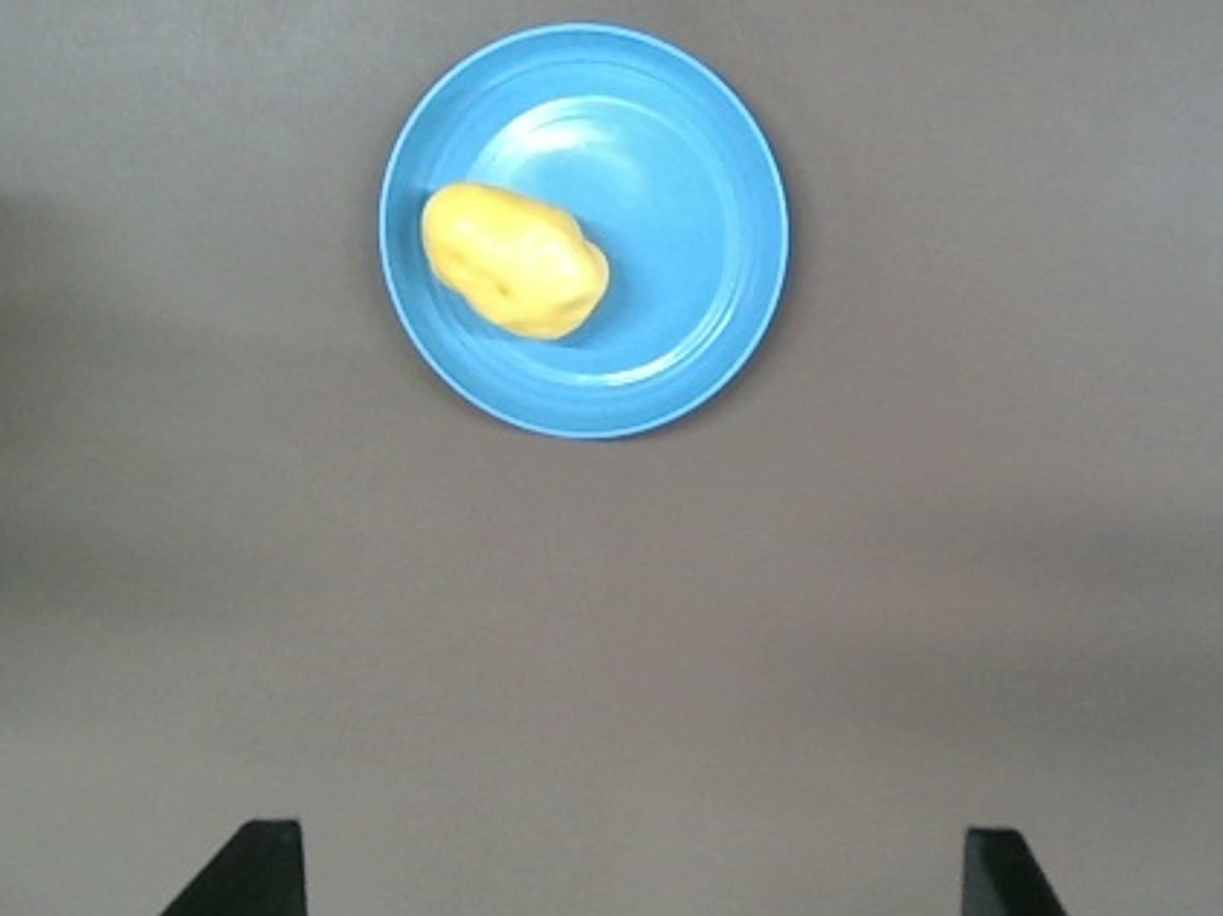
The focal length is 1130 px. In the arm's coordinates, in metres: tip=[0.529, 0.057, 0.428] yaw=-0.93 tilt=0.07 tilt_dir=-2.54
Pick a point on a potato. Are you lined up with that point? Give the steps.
Potato: pixel (517, 262)
Spot straight below the gripper: (689, 416)
Offset right in the picture ≈ -0.076 m
Offset up in the picture ≈ 0.078 m
Picture right, in the arm's axes = (cos(yaw), sin(yaw)) = (cos(-0.93), sin(-0.93)) = (0.598, -0.802)
Picture up, in the arm's axes = (-sin(yaw), cos(yaw)) = (0.802, 0.598)
Move = offset right · picture right + offset up · picture up = -0.076 · (0.598, -0.802) + 0.078 · (0.802, 0.598) = (0.017, 0.108) m
Goal = tip + move = (0.529, 0.057) + (0.017, 0.108) = (0.546, 0.165) m
Distance to move = √(0.017² + 0.108²) = 0.109 m
Lined up (within 0.02 m)? 0.109 ≥ 0.02, so no
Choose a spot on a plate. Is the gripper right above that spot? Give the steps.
Plate: pixel (696, 311)
Spot straight below the gripper: (689, 416)
Offset right in the picture ≈ 0.005 m
Offset up in the picture ≈ 0.051 m
Picture right, in the arm's axes = (cos(yaw), sin(yaw)) = (cos(-0.93), sin(-0.93)) = (0.598, -0.802)
Picture up, in the arm's axes = (-sin(yaw), cos(yaw)) = (0.802, 0.598)
Move = offset right · picture right + offset up · picture up = 0.005 · (0.598, -0.802) + 0.051 · (0.802, 0.598) = (0.044, 0.026) m
Goal = tip + move = (0.529, 0.057) + (0.044, 0.026) = (0.573, 0.083) m
Distance to move = √(0.044² + 0.026²) = 0.051 m
Lined up (within 0.02 m)? 0.051 ≥ 0.02, so no
